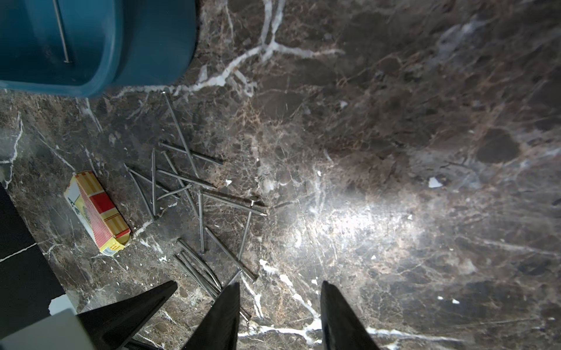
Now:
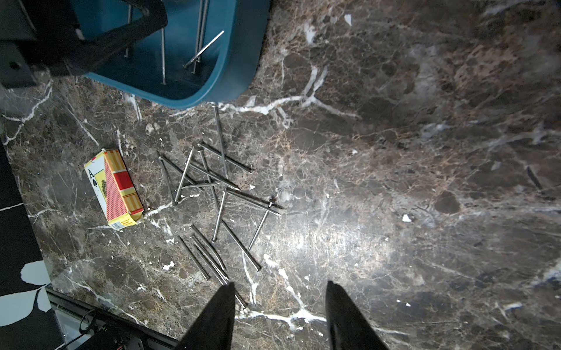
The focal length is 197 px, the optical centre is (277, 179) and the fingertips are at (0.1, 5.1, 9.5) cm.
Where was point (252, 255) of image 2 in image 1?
[246, 264]
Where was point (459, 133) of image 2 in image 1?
[504, 28]
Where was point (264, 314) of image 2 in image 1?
[275, 328]
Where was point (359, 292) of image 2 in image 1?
[384, 291]
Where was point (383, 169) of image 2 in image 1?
[388, 119]
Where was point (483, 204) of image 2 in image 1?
[559, 137]
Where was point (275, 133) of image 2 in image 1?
[239, 107]
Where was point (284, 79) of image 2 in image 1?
[233, 30]
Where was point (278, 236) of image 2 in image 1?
[270, 236]
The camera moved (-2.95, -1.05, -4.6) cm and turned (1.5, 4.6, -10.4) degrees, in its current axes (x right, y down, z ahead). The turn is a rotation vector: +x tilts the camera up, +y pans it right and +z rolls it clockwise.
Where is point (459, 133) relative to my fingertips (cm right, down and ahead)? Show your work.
In image 1: (504, 28)
Lens distortion: small
Corrected for the turn = (504, 28) rotated by (-1.5, -4.6, 10.4) degrees = (487, 86)
Shift in y = 86 − 133 = -47 px
Pixels from centre = 86 − 179 = -93 px
Depth = (focal length × move down − pixels from centre × move ahead) / shift = (197 × (-1.05) − (-93) × (-4.6)) / (-47) = (-206.85 − 427.8) / (-47) = -634.65 / (-47) = 13.5 cm
Right of the camera ≈ 12.5 cm
Down from the camera ≈ -3.0 cm
From the fingertips = (right, down, depth) − fingertips = (12.5, -3.0, 13.5) − (0.1, 5.1, 9.5) = (12.4, -8.1, 4.0) cm
Would closing now pinch that exact spot? no
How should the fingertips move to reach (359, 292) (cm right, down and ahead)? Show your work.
In image 1: (384, 291)
Lens distortion: small, but non-square pixels can throw off triangulation
Depth ≈ 19.6 cm
Right of the camera ≈ 8.2 cm
Down from the camera ≈ 10.5 cm
From the fingertips = (right, down, depth) − fingertips = (8.2, 10.5, 19.6) − (0.1, 5.1, 9.5) = (8.1, 5.4, 10.1) cm
Would closing now pinch that exact spot? no
